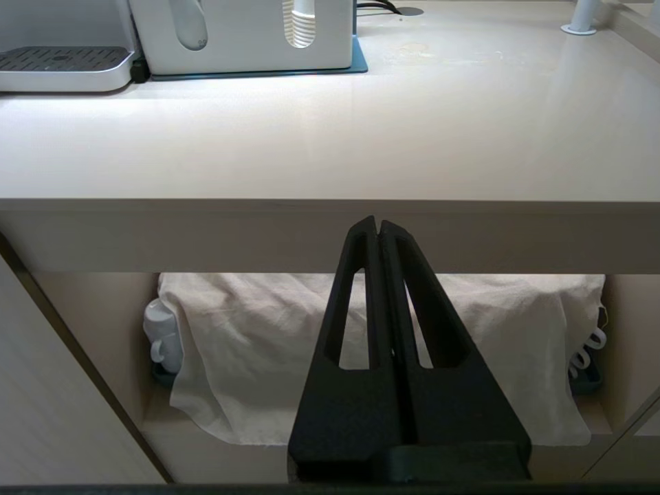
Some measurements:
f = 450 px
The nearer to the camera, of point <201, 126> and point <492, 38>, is point <201, 126>.
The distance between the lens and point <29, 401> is 26.3 in.
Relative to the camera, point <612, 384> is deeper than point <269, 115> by 8.8 in.
